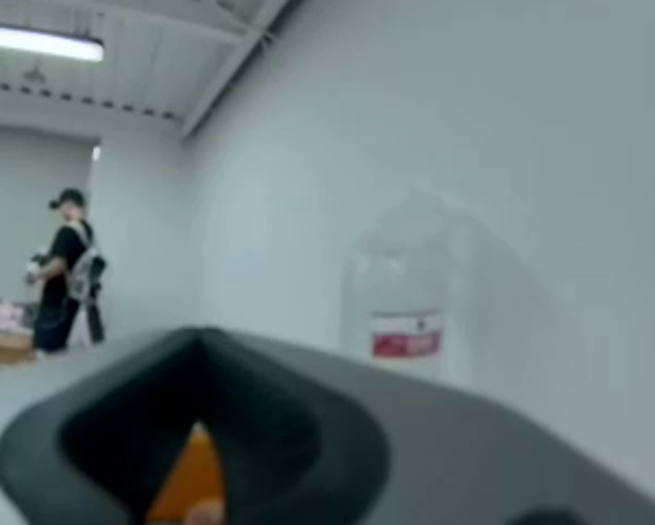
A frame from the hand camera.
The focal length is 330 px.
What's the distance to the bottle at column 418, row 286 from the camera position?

0.80 m

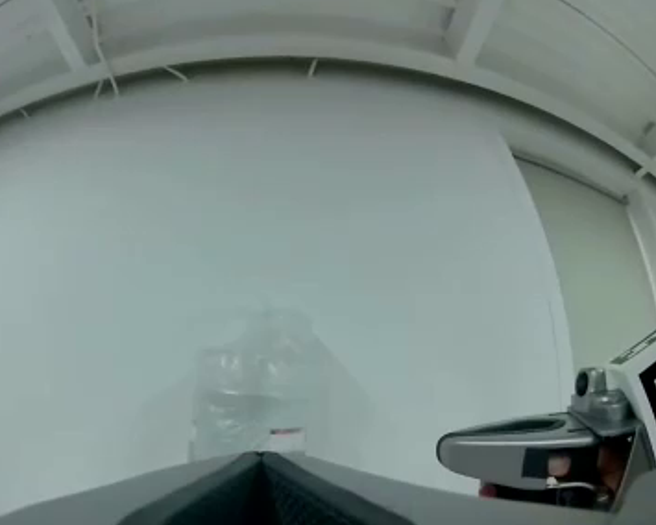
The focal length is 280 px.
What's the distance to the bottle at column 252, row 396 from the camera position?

0.44 m

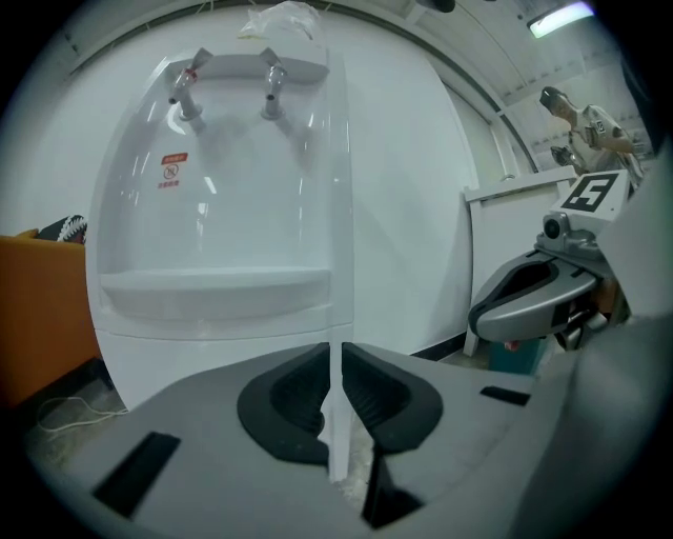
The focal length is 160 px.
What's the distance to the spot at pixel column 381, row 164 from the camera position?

0.48 m

